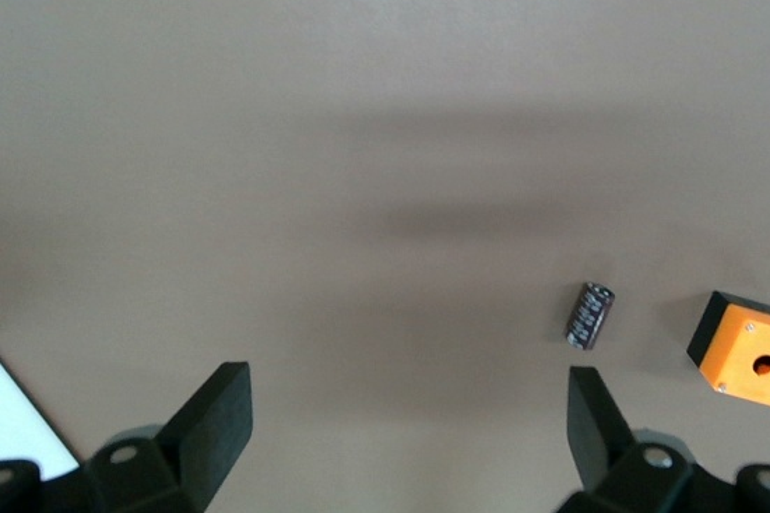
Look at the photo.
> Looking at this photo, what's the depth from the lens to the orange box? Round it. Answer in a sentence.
The distance from the camera to the orange box is 50 cm.
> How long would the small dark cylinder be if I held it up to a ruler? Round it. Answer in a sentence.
The maximum extent of the small dark cylinder is roughly 7 cm.
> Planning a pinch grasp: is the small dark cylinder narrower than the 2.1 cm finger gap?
No.
